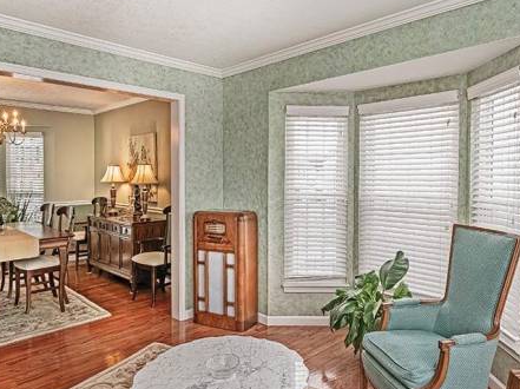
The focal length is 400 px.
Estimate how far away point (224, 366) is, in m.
2.221
